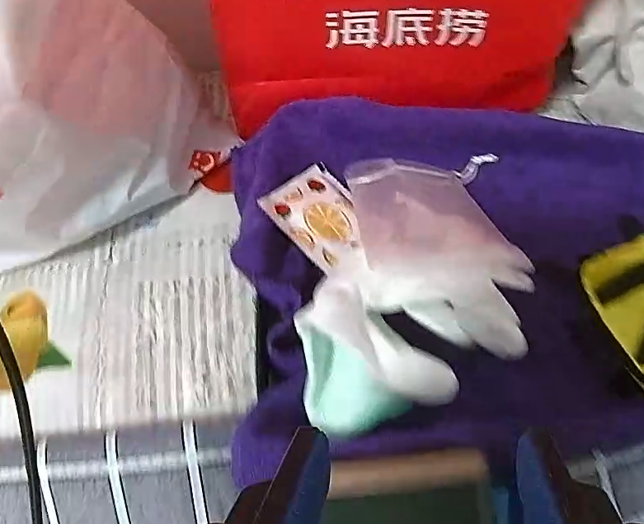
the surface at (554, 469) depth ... 8.7 centimeters
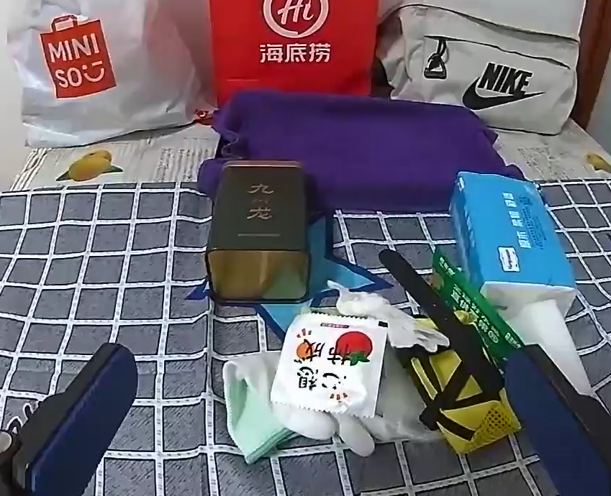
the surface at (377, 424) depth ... 26.0 centimeters
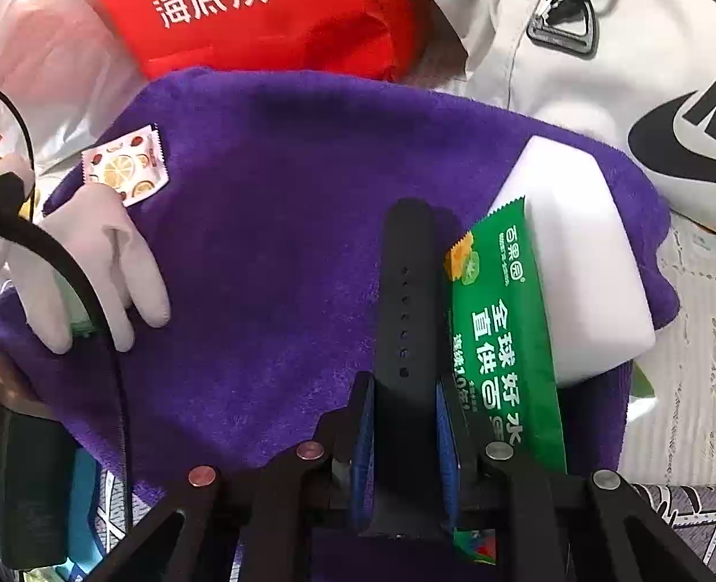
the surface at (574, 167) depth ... 10.2 centimeters
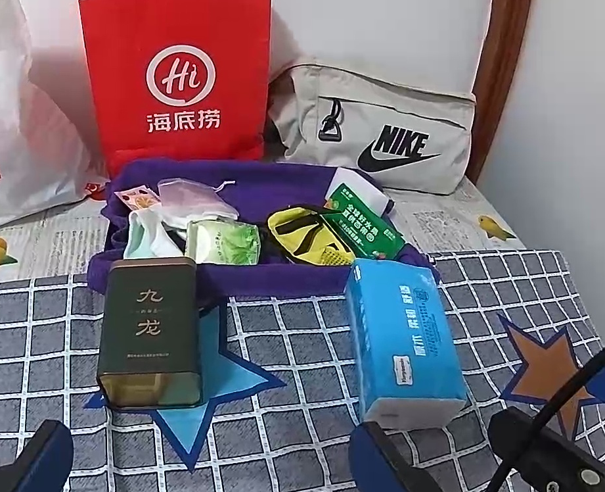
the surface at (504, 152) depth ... 78.5 centimeters
